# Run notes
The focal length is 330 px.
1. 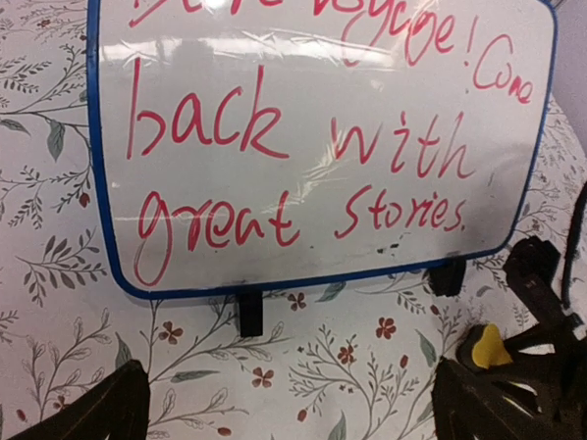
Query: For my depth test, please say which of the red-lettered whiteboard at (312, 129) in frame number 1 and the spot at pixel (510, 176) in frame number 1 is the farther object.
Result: spot at pixel (510, 176) in frame number 1
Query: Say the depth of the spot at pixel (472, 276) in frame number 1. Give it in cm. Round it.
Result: 26
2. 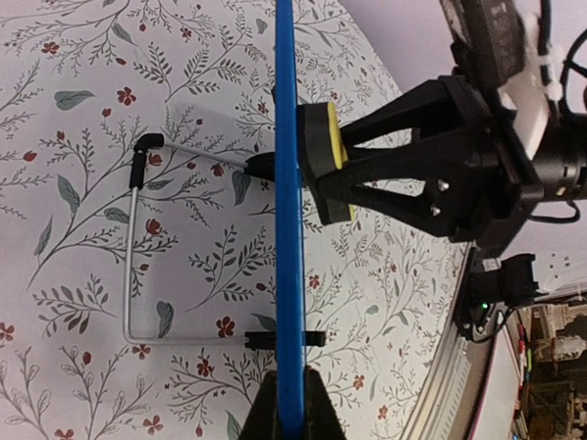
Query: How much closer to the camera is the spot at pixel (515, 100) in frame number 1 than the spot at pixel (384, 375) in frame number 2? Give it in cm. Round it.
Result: 16
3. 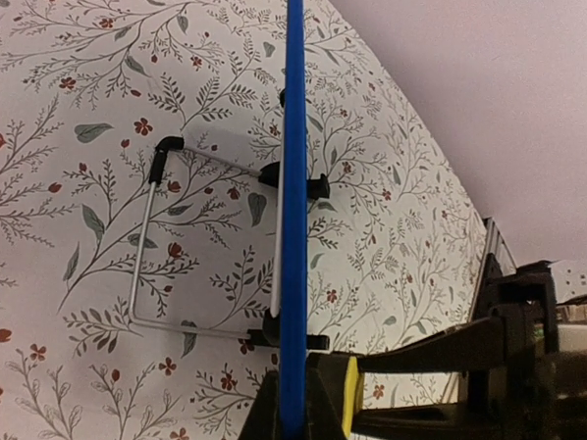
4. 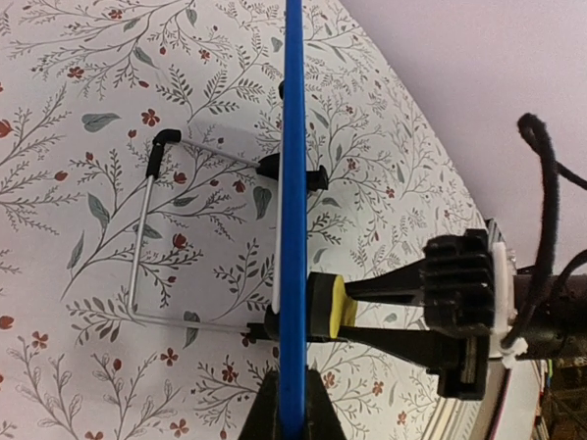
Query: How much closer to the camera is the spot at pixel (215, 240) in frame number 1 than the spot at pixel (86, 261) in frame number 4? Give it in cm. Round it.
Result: 3
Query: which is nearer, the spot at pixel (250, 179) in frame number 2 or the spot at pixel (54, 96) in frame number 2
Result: spot at pixel (54, 96) in frame number 2
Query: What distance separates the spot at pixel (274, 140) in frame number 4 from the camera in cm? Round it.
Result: 34
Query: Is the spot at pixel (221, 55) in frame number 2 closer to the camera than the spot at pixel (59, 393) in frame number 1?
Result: No
